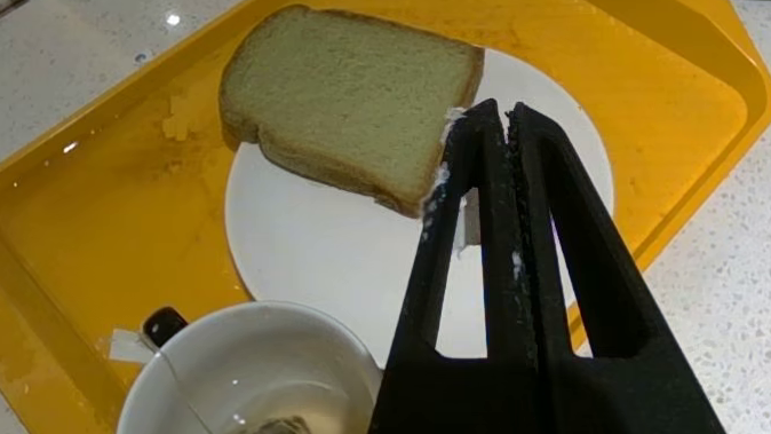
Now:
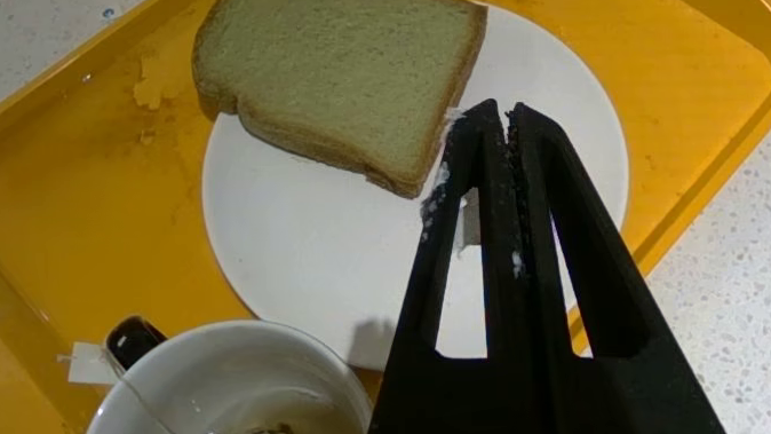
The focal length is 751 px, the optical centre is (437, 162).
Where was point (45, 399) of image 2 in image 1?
[79, 392]
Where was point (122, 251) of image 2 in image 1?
[150, 266]
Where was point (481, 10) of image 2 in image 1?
[478, 51]
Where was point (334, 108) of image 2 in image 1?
[346, 136]
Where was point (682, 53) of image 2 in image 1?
[662, 91]
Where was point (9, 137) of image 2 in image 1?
[49, 166]
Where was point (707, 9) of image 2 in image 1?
[684, 52]
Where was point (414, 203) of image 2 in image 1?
[417, 213]
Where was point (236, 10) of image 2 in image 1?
[258, 51]
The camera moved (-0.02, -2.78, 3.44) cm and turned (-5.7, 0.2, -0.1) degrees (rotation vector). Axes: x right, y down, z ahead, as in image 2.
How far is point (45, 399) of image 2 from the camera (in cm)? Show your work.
Match in image 1: (79, 392)
Lens distortion: small
With the camera's turn undone = (79, 392) rotated by (5.7, -0.2, 0.1) degrees = (84, 312)
Disparity in y = 312 - 399 = -87 px
Pixels from centre = 312 - 162 = 150 px
Depth = (focal length * move down - pixels from centre * move ahead) / disparity = (751 * (-2.78) - 150 * 3.44) / (-87) = (-2087.78 - 516) / (-87) = -2603.78 / (-87) = 29.9 cm
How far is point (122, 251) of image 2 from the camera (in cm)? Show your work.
Match in image 1: (150, 266)
Lens distortion: small
With the camera's turn undone = (150, 266) rotated by (5.7, -0.2, 0.1) degrees = (149, 190)
Disparity in y = 190 - 251 = -61 px
Pixels from centre = 190 - 162 = 28 px
Depth = (focal length * move down - pixels from centre * move ahead) / disparity = (751 * (-2.78) - 28 * 3.44) / (-61) = (-2087.78 - 96.32) / (-61) = -2184.1 / (-61) = 35.8 cm
